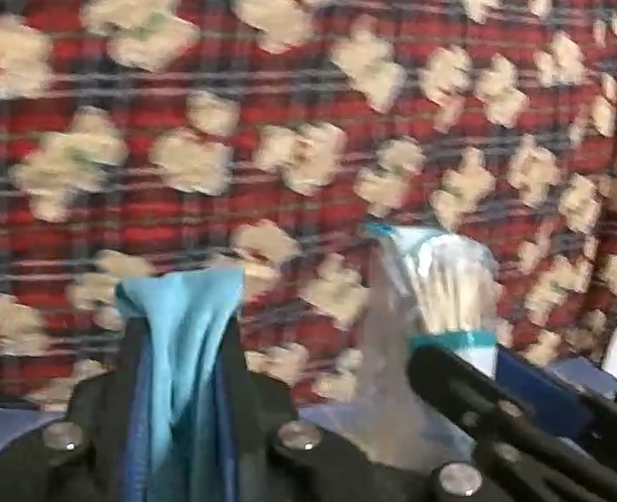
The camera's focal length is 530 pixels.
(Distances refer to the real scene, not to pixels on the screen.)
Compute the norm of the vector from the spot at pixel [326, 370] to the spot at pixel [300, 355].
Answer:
Approximately 4.1 cm.
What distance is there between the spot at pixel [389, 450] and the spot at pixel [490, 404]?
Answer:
Approximately 5.6 cm.
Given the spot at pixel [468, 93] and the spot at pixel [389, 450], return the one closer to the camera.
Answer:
The spot at pixel [389, 450].
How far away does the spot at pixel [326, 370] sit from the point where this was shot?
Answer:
Approximately 52.0 cm.
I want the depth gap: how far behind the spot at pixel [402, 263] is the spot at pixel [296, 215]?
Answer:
Approximately 23.8 cm.
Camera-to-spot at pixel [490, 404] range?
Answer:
Approximately 14.8 cm.
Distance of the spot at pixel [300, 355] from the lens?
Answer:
Approximately 49.7 cm.
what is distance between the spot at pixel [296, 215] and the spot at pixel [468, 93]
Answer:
Approximately 22.0 cm.
